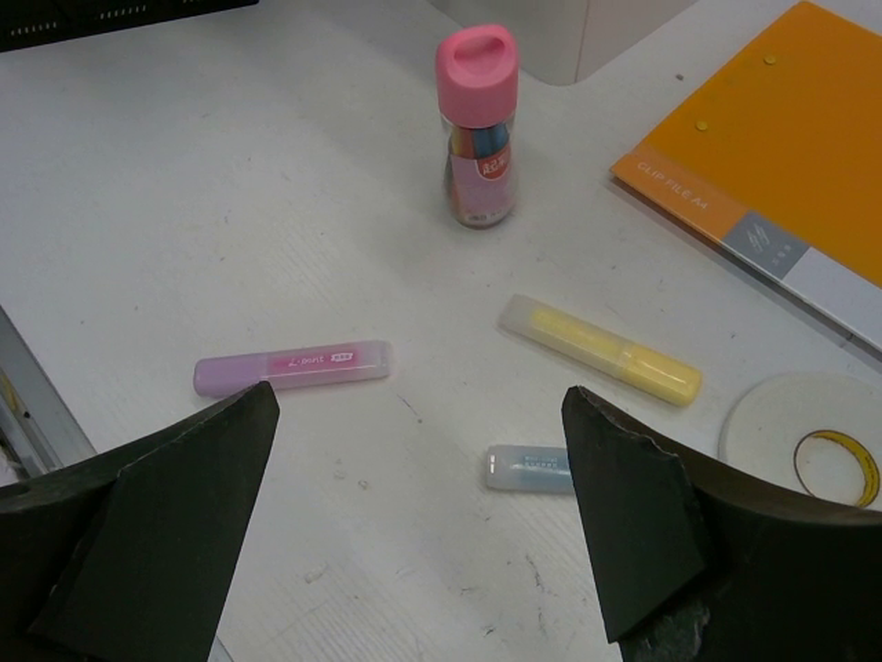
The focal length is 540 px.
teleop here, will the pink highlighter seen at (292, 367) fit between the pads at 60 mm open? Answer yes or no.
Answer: Yes.
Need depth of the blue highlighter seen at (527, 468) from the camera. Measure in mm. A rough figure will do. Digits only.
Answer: 295
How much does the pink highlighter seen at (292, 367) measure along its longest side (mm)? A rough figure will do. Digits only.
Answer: 119
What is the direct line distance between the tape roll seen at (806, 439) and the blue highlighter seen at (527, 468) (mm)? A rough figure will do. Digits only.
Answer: 152
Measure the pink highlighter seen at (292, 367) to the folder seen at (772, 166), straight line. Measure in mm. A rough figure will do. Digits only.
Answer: 338
